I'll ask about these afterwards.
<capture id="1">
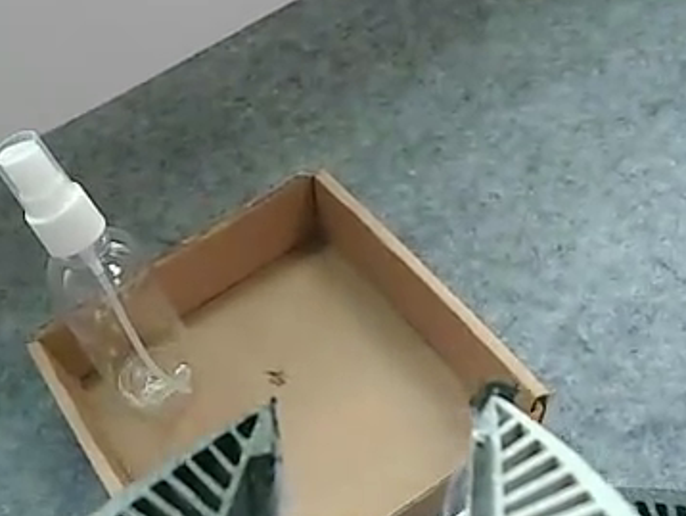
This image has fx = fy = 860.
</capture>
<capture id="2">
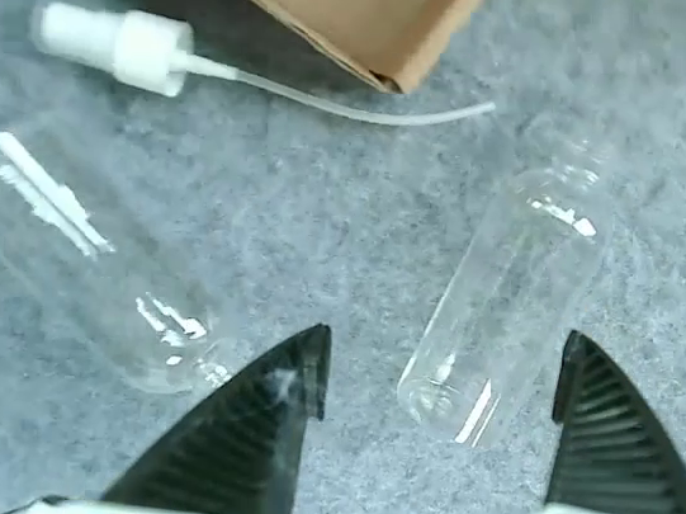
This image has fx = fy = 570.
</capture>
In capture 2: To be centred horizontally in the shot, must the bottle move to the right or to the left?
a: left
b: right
a
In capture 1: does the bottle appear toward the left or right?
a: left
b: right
a
